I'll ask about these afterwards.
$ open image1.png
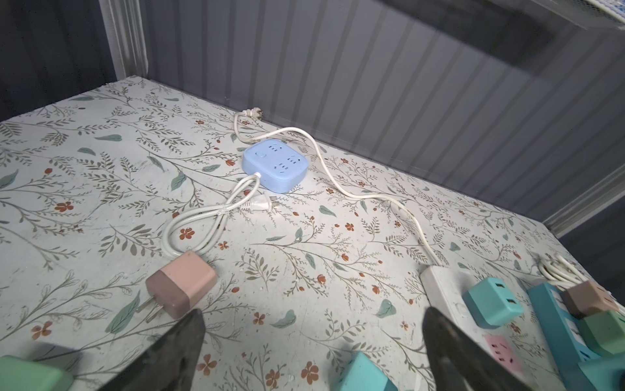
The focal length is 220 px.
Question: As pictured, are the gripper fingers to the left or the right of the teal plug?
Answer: left

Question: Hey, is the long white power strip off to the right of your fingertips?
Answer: yes

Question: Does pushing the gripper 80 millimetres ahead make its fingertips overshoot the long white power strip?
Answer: no

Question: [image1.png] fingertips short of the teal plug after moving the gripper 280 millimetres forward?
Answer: no

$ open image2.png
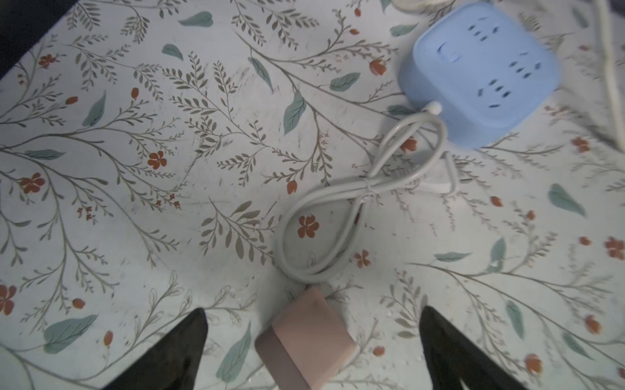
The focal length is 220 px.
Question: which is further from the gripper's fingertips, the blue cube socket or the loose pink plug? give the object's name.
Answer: the blue cube socket

